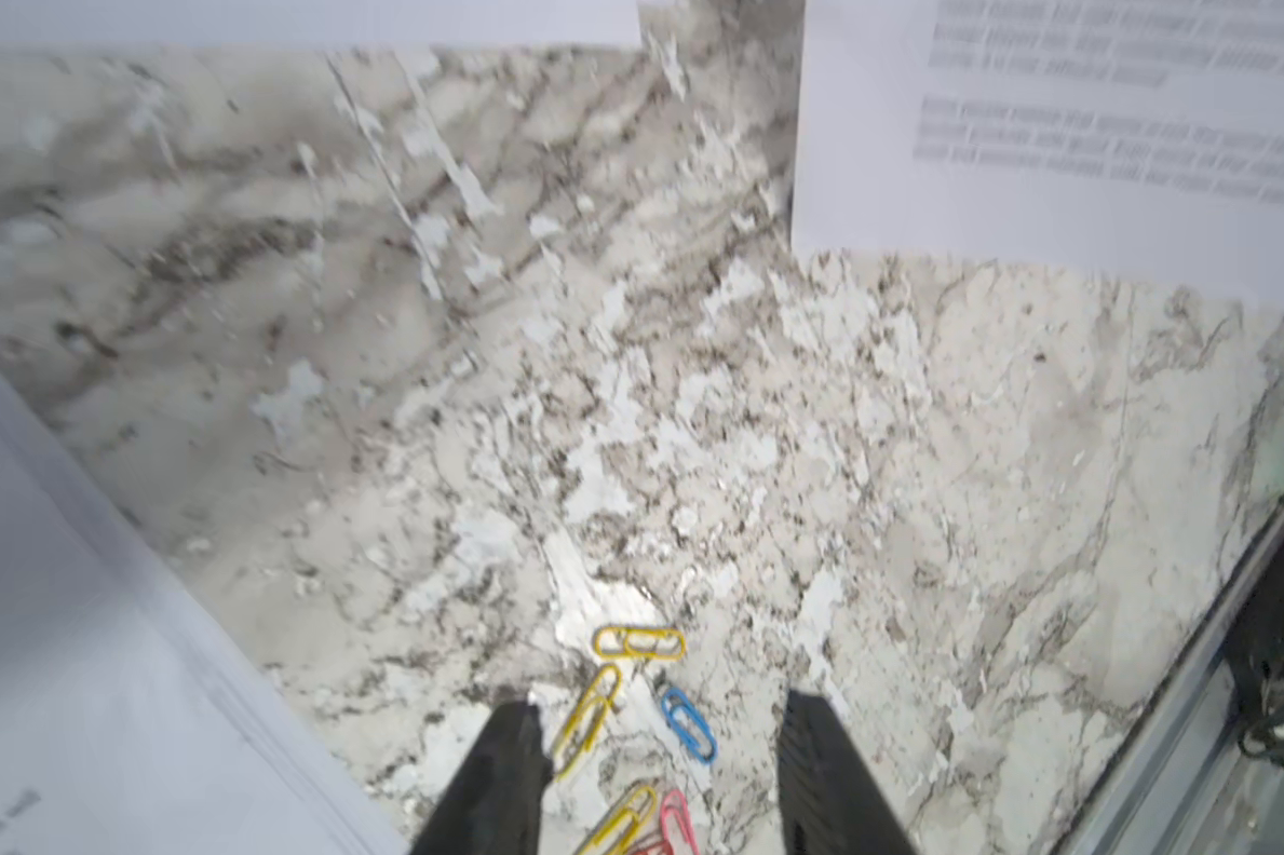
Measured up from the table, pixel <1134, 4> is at 9.4cm.
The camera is 17.8cm above the table.
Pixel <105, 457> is 0.0cm above the table.
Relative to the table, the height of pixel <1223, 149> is 9.8cm.
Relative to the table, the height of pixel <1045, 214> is 6.3cm.
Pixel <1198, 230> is 8.8cm above the table.
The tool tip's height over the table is 9.1cm.
